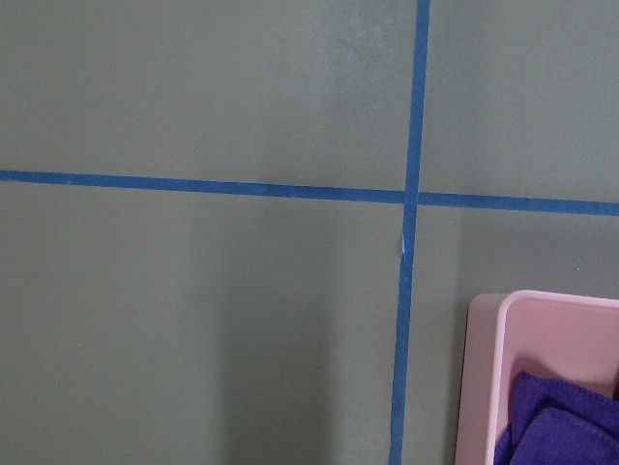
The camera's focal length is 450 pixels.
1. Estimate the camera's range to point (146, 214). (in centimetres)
About 37.5 cm.
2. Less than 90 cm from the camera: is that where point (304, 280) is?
Yes.
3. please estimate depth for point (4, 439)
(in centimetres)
About 37.9 cm.
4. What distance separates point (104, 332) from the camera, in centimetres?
About 37.4 cm.
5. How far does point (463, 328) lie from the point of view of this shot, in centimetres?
About 34.4 cm.
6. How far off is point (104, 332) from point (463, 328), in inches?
About 11.5 in.
